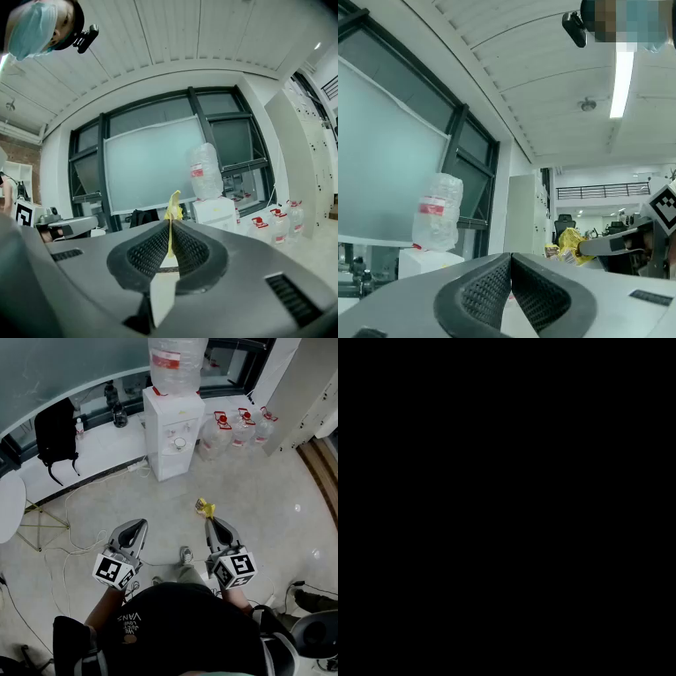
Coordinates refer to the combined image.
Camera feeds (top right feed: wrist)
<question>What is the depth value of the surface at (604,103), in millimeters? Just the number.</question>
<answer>2052</answer>
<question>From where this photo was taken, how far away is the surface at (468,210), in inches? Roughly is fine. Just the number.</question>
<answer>78</answer>
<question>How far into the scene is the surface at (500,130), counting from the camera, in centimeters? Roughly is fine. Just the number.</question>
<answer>258</answer>
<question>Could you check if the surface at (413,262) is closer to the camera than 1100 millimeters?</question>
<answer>Yes</answer>
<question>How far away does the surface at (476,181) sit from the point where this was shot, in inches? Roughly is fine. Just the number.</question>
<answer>87</answer>
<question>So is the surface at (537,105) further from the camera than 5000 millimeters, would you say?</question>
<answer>No</answer>
